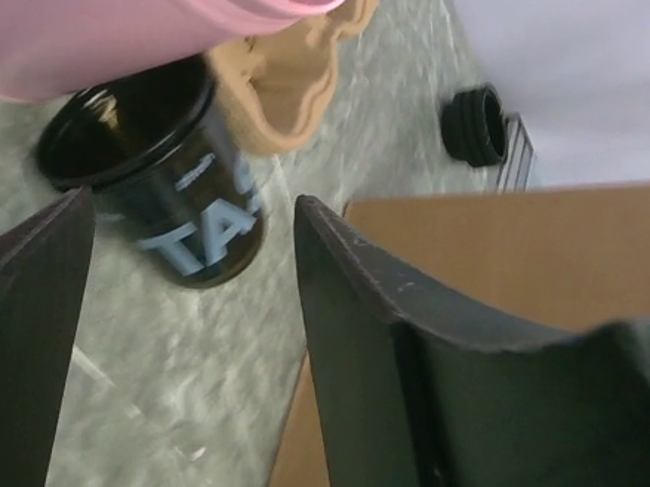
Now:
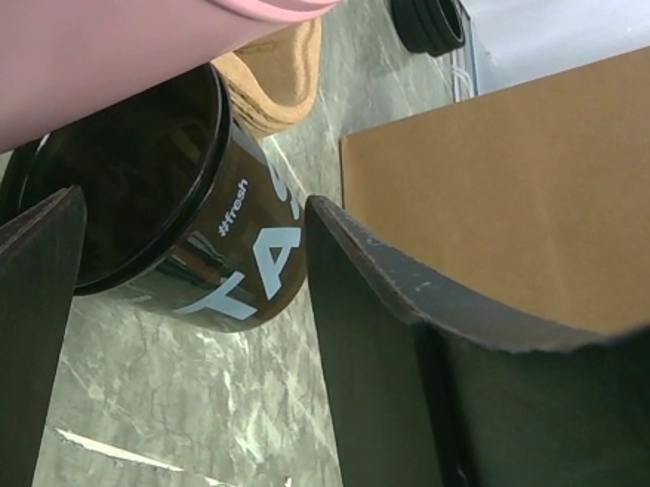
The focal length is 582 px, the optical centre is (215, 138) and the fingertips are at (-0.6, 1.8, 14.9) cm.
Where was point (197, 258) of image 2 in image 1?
[157, 198]
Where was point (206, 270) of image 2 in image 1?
[162, 212]
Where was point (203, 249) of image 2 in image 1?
[162, 194]
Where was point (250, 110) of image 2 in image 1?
[247, 126]
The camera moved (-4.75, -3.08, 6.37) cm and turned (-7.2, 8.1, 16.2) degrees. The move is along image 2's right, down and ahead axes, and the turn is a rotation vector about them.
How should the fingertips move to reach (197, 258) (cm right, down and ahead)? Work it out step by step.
In image 1: (157, 198)
Lens distortion: small
Without the rotation = (157, 198) rotated by (7.2, -8.1, -16.2) degrees = (83, 152)
Disparity in x = 83 - 197 = -114 px
Pixels from centre = 83 - 215 = -132 px
Depth = (focal length * move right - pixels from centre * move ahead) / disparity = (582 * (-4.75) - (-132) * 6.37) / (-114) = (-2764.5 - (-840.84)) / (-114) = -1923.66 / (-114) = 16.9 cm
Right of the camera = (x - centre x) * depth / focal length = (197 - 215) * 16.9 / 582 = -0.5 cm
Down from the camera = (y - centre y) * depth / focal length = (258 - 138) * 16.9 / 582 = 3.5 cm
From the fingertips = (right, down, depth) - fingertips = (-0.5, 3.5, 16.9) - (-0.6, 1.8, 14.9) = (0.1, 1.7, 2.0) cm
Between the fingers? no
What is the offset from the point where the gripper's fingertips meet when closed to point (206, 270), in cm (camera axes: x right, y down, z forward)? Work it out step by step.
In image 1: (162, 212)
Lens distortion: small
Without the rotation = (162, 212) rotated by (7.2, -8.1, -16.2) degrees = (92, 164)
Disparity in x = 92 - 206 = -114 px
Pixels from centre = 92 - 215 = -123 px
Depth = (focal length * move right - pixels from centre * move ahead) / disparity = (582 * (-4.75) - (-123) * 6.37) / (-114) = (-2764.5 - (-783.51)) / (-114) = -1980.99 / (-114) = 17.4 cm
Right of the camera = (x - centre x) * depth / focal length = (206 - 215) * 17.4 / 582 = -0.3 cm
Down from the camera = (y - centre y) * depth / focal length = (270 - 138) * 17.4 / 582 = 3.9 cm
From the fingertips = (right, down, depth) - fingertips = (-0.3, 3.9, 17.4) - (-0.6, 1.8, 14.9) = (0.3, 2.1, 2.5) cm
Between the fingers? no
